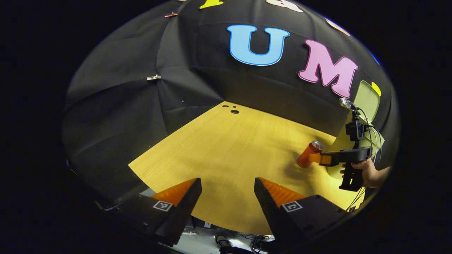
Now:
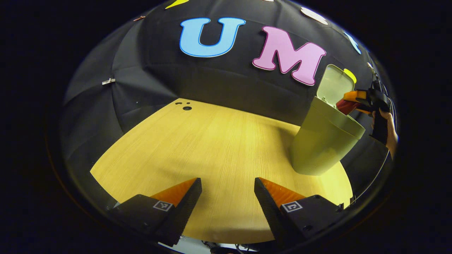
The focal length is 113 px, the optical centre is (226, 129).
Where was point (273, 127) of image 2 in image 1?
[311, 136]
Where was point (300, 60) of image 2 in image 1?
[338, 74]
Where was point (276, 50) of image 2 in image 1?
[318, 64]
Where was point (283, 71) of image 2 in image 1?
[324, 84]
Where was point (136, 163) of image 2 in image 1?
[190, 159]
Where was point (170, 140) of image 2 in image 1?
[224, 141]
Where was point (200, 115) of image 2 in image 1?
[246, 119]
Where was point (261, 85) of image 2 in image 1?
[304, 95]
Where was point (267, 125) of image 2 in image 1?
[306, 133]
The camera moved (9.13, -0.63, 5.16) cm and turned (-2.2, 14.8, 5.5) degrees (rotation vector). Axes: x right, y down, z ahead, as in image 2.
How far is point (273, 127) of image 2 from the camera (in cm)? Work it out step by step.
In image 1: (311, 136)
Lens distortion: too large to triangulate
Depth ≈ 61.2 cm
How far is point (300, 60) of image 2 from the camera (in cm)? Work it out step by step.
In image 1: (338, 74)
Lens distortion: too large to triangulate
Depth ≈ 35.6 cm
